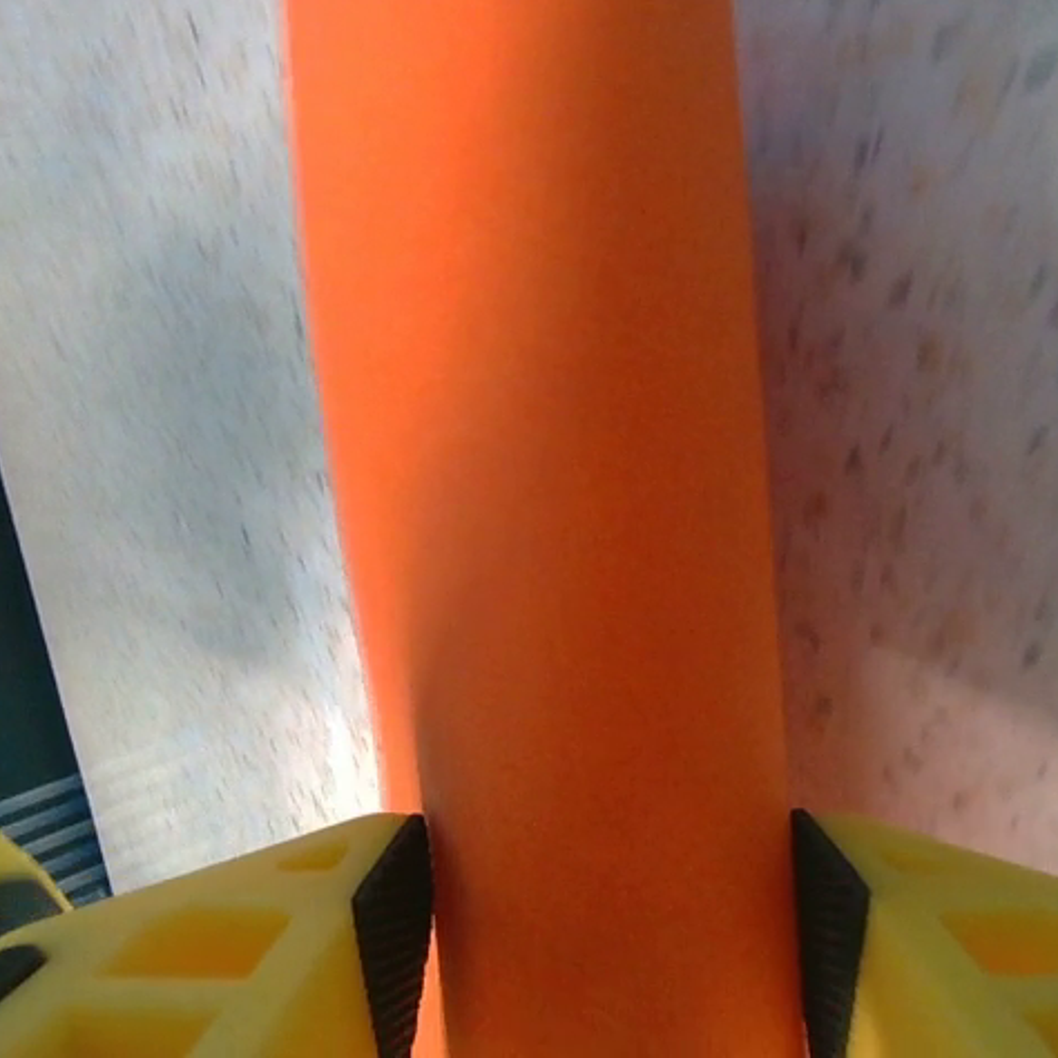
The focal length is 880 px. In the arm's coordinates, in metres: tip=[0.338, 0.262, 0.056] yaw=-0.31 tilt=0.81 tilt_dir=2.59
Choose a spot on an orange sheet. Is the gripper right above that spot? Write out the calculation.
Orange sheet: pixel (518, 166)
Spot straight below the gripper: (607, 855)
Offset right in the image ≈ -0.007 m
Offset up in the image ≈ 0.069 m
Image right, in the arm's axes = (cos(yaw), sin(yaw)) = (cos(-0.31), sin(-0.31)) = (0.952, -0.305)
Image up, in the arm's axes = (-sin(yaw), cos(yaw)) = (0.305, 0.952)
Move = offset right * image right + offset up * image up = -0.007 * (0.952, -0.305) + 0.069 * (0.305, 0.952) = (0.014, 0.068) m
Goal = tip + move = (0.338, 0.262) + (0.014, 0.068) = (0.352, 0.330) m
Length of the move = sqrt(0.014^2 + 0.068^2) = 0.069 m
Lined up (within 0.02 m)? 0.069 >= 0.02, so no
